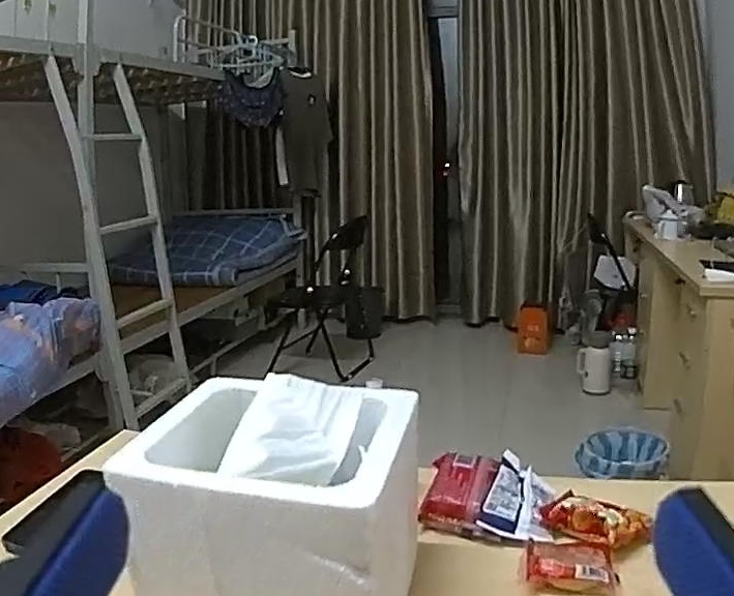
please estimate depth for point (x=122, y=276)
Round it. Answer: 312 cm
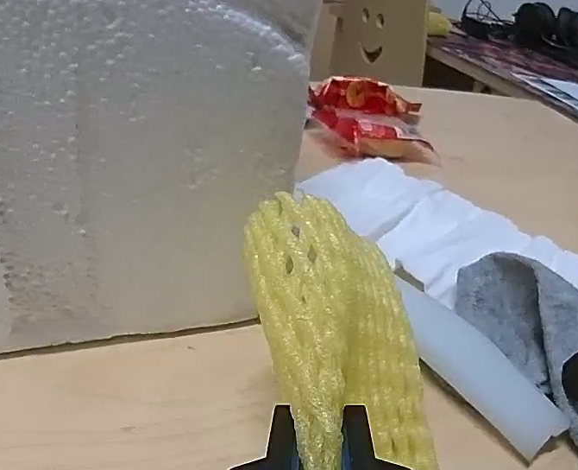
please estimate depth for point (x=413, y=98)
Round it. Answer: 53 cm
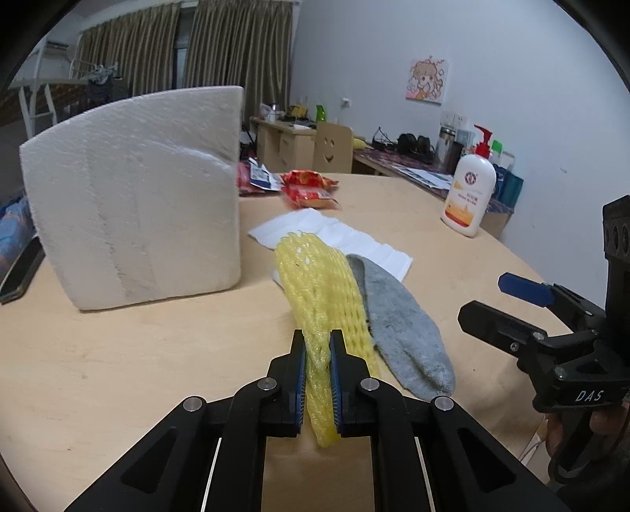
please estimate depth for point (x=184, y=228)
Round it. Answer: 15 cm
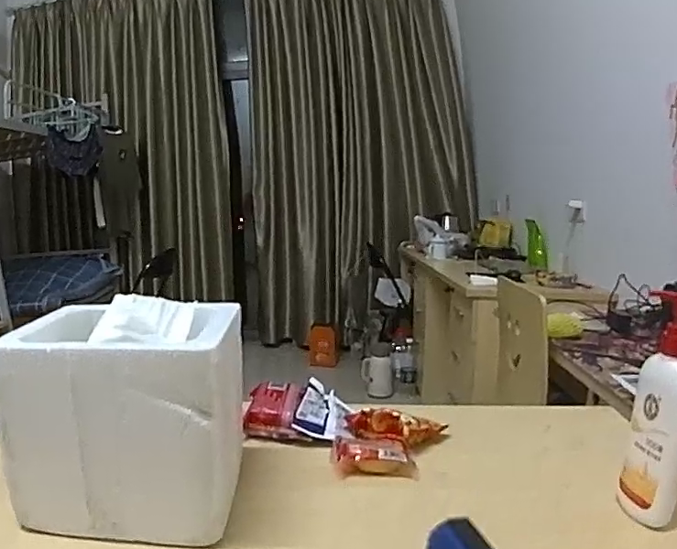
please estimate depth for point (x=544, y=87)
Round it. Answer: 238 cm
